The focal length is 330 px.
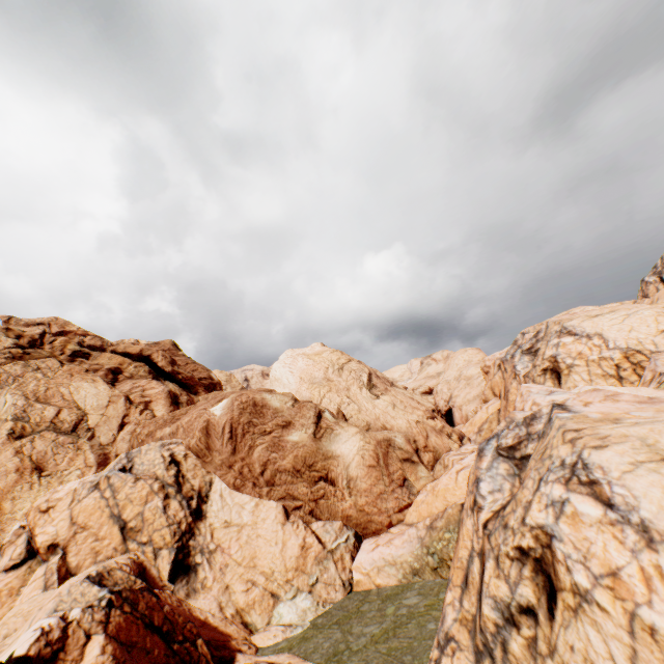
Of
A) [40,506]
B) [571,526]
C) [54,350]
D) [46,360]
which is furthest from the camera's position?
[54,350]

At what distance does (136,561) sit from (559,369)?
3383 cm

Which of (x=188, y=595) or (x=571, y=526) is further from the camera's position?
(x=188, y=595)

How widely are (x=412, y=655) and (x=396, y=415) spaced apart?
21.0 metres

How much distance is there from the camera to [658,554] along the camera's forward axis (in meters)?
6.31

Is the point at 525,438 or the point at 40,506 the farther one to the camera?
the point at 40,506

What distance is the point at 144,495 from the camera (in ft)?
68.9

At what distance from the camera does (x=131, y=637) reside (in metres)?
10.7

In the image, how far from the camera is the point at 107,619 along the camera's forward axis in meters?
10.6

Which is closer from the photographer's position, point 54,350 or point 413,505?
point 413,505

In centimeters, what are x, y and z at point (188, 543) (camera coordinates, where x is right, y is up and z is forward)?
(-863, -1268, 1994)

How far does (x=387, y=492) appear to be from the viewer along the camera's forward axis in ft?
78.7

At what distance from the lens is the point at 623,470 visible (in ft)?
24.4

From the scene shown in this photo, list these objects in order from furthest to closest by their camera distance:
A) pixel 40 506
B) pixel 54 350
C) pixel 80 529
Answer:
pixel 54 350
pixel 40 506
pixel 80 529

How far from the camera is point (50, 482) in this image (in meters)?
25.2

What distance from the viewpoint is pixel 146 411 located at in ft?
113

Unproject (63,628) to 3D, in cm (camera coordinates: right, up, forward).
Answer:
(-804, -888, 995)

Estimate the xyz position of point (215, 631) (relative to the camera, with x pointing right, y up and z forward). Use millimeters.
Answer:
(-5309, -13615, 15102)

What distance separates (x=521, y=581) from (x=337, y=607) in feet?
42.6

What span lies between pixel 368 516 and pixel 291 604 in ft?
24.9

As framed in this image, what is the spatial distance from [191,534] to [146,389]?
21.5m

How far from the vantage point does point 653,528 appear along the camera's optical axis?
653 cm

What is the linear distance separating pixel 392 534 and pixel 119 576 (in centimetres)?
1548
